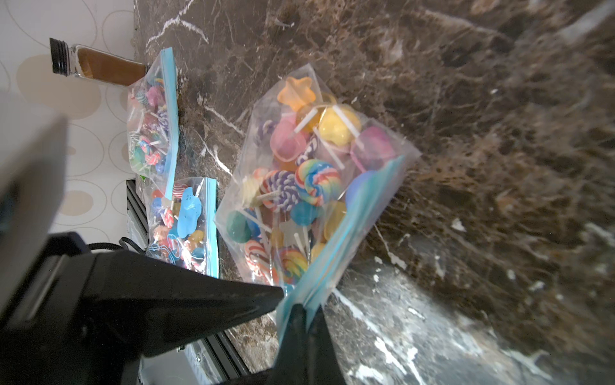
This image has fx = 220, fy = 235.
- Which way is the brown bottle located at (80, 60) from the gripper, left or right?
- Left
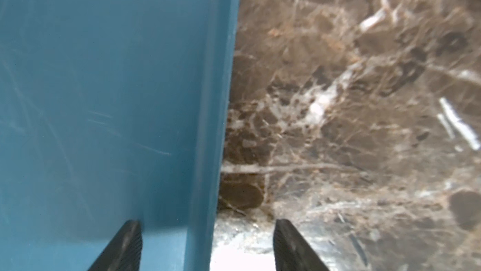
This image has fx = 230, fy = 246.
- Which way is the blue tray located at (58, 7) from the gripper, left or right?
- Left
